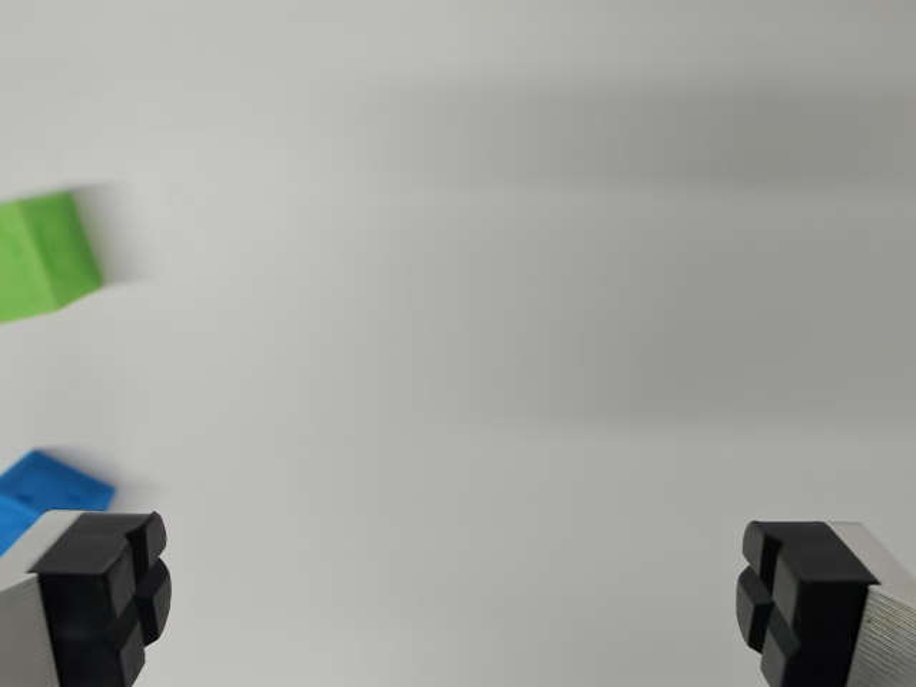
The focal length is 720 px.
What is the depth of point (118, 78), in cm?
37.4
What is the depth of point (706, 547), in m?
0.47
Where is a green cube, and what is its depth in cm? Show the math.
Position in the image: (49, 268)
Edge pixels: (31, 197), (53, 310)
Apparent size = √((53 - 31)² + (310 - 197)²) = 115 px
Actual size ≈ 5.6 cm
Distance from the camera = focal length · actual size / apparent size = 720 · 5.6 / 115 = 35.1 cm
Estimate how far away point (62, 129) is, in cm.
38.0
